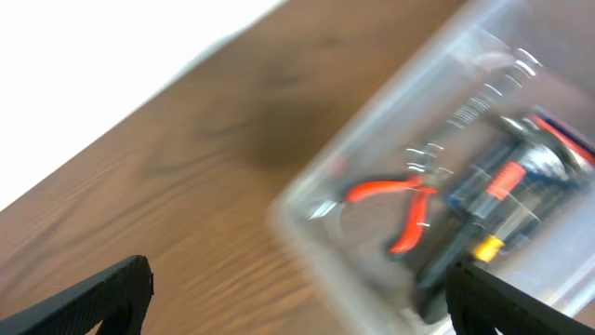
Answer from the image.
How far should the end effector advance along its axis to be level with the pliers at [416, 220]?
approximately 0.189 meters
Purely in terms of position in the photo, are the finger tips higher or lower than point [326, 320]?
higher
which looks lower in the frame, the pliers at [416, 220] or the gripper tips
the gripper tips
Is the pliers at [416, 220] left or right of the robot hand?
right
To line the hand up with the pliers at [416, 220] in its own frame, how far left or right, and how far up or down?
right: 0.122 meters and down: 0.115 meters
